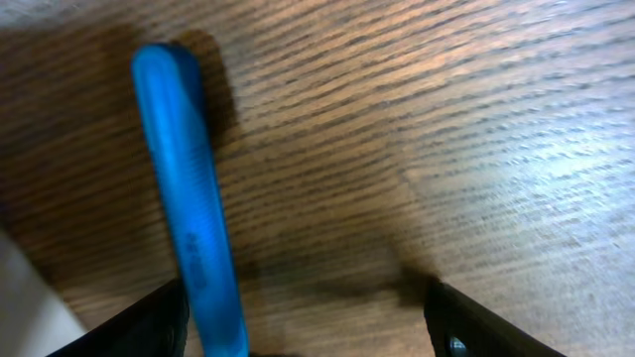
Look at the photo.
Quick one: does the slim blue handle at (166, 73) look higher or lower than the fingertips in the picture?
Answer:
Higher.
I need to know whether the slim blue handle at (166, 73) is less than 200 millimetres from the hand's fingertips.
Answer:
Yep.
